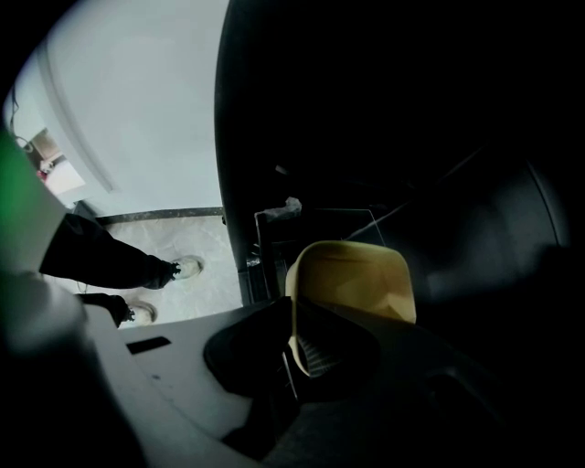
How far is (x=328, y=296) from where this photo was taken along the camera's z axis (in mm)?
145

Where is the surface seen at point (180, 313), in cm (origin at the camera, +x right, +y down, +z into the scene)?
(-55.5, 40.1, 51.0)

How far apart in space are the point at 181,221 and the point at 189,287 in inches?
14.91

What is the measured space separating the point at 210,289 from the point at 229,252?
0.22 m

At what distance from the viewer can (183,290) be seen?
1.836 feet

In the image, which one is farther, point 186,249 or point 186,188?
point 186,249

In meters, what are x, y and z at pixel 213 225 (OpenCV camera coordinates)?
(-0.463, -0.038, 0.737)

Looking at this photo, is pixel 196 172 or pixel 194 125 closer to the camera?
pixel 194 125

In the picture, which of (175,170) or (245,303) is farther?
(245,303)

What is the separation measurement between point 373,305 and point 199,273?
760 millimetres

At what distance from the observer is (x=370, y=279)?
15.2 centimetres

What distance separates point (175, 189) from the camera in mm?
480

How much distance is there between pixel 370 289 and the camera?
0.494 ft

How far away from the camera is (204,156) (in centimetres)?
39.3

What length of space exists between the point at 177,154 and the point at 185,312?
69.3 centimetres

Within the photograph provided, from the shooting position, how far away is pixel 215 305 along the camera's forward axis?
1.924 ft

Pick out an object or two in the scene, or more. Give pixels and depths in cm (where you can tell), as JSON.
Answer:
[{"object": "black mini fridge", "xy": [394, 137]}, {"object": "pale yellow container", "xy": [356, 279], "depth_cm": 15.0}]

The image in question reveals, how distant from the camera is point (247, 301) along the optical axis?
0.60 metres
